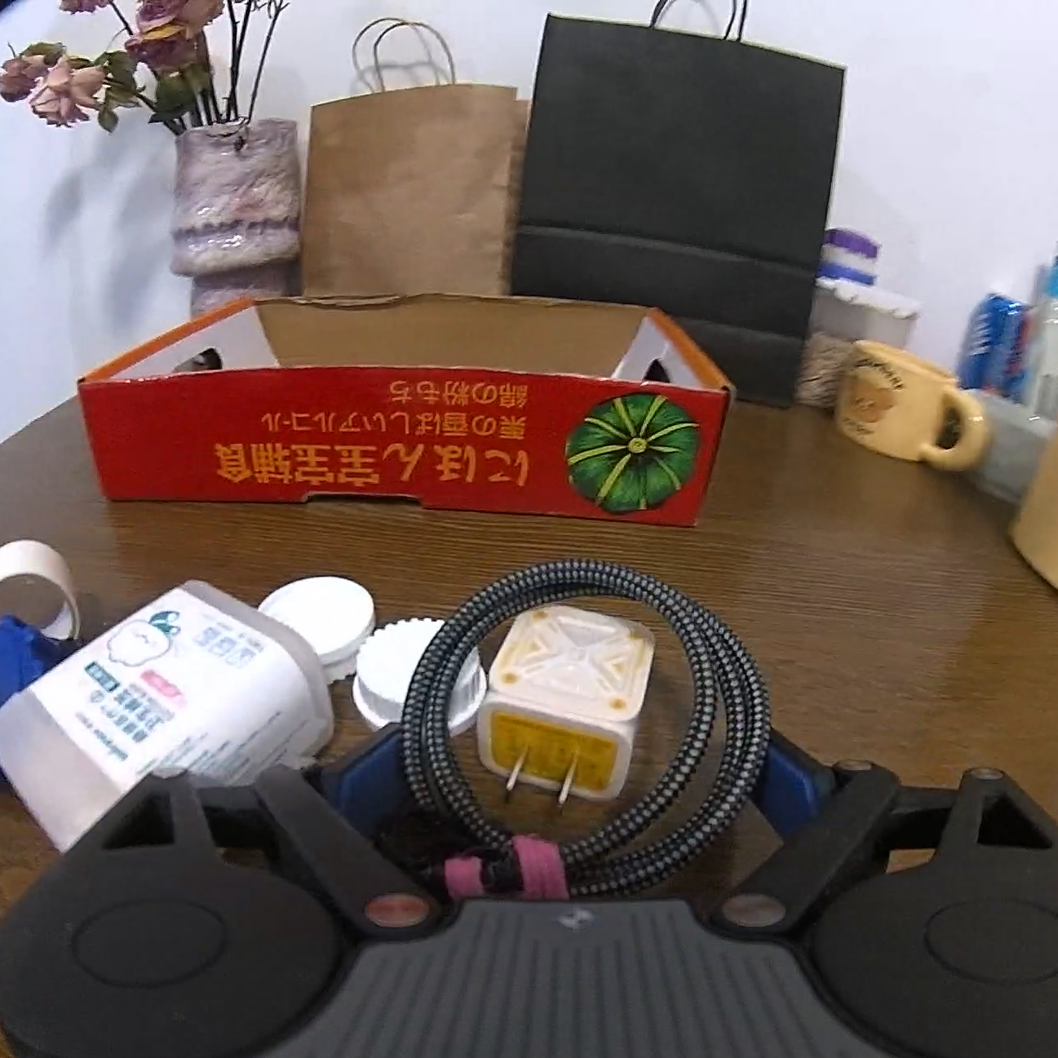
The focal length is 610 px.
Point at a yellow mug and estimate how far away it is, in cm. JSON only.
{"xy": [896, 396], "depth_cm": 41.3}
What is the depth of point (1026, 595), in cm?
28.2
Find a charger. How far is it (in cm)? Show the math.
Position in the image: (569, 671)
Endpoints: (542, 787), (586, 610)
Size in the image = √((586 - 542)² + (787 - 610)²) = 182 px
Real size ≈ 5.0 cm
Distance = focal length × real size / size in the image = 610 × 5.0 / 182 = 16.8 cm
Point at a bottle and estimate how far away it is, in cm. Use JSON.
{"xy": [1050, 362], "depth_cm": 50.5}
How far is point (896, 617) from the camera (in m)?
0.249
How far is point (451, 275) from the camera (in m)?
0.478
